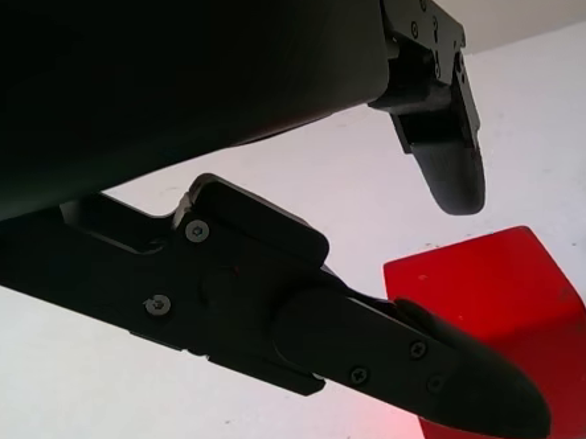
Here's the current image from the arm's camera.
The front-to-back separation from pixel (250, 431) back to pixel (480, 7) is 0.22 metres.
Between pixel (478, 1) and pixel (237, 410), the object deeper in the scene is pixel (478, 1).
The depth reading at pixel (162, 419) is 0.21 metres.
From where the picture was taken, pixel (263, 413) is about 0.20 metres away.
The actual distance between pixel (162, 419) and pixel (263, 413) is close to 0.05 metres.
